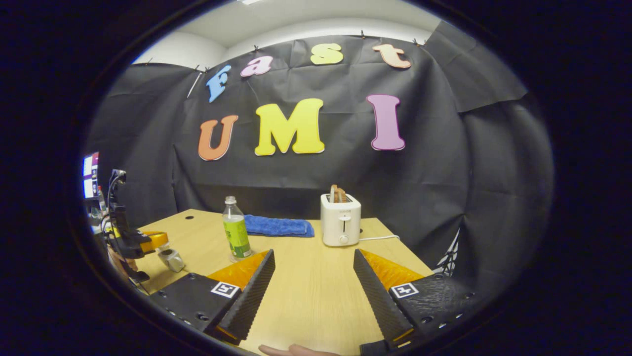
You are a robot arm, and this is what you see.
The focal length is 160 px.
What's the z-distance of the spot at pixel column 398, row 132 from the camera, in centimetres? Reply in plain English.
Relative to the camera, the spot at pixel column 398, row 132 sits at a depth of 59.7 centimetres.

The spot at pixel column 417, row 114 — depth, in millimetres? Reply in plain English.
In camera coordinates, the spot at pixel column 417, row 114 has a depth of 575 millimetres.

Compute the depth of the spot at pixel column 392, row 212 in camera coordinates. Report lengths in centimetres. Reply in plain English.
From the viewpoint of this photo, the spot at pixel column 392, row 212 is 67.1 centimetres away.

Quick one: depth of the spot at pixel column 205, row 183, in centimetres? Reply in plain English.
The camera sees the spot at pixel column 205, row 183 at a depth of 84.3 centimetres.

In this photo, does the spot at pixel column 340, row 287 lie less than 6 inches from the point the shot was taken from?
No.

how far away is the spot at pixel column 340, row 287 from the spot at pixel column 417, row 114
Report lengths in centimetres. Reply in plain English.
The estimated distance from the spot at pixel column 340, row 287 to the spot at pixel column 417, row 114 is 80.5 centimetres.

